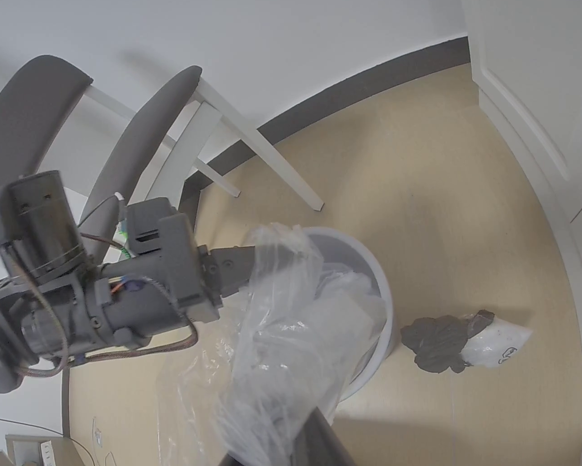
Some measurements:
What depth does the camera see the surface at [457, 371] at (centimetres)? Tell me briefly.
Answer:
The distance from the camera to the surface at [457, 371] is 30.8 centimetres.
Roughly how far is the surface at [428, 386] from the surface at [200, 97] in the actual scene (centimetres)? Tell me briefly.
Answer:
Straight-line distance, the surface at [428, 386] to the surface at [200, 97]: 62.2 centimetres.
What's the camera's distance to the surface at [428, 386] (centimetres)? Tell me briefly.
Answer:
Seen from the camera, the surface at [428, 386] lies at a depth of 32.7 centimetres.
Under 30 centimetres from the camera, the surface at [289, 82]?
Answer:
No.
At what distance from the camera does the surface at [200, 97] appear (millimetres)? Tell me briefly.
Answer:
Looking through the camera, the surface at [200, 97] is about 334 millimetres away.
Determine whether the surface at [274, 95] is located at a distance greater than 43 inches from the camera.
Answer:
No.
